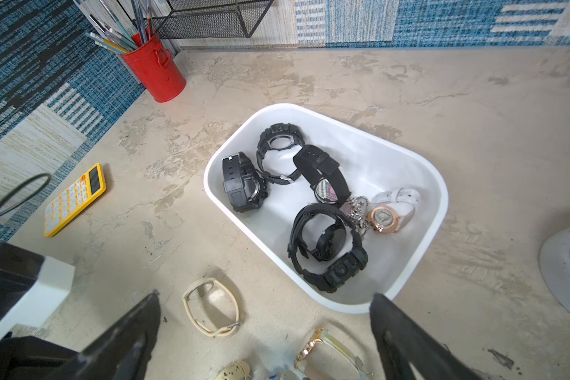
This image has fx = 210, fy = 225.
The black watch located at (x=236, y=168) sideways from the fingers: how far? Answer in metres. Left by 0.038 m.
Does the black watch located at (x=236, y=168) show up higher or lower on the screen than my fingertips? Higher.
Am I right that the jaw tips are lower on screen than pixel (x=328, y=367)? No.
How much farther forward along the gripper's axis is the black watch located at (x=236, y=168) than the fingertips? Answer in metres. 0.184 m.
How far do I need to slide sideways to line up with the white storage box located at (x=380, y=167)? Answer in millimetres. Right by 133 mm.
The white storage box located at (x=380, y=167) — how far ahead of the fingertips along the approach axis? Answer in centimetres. 17.5 cm.
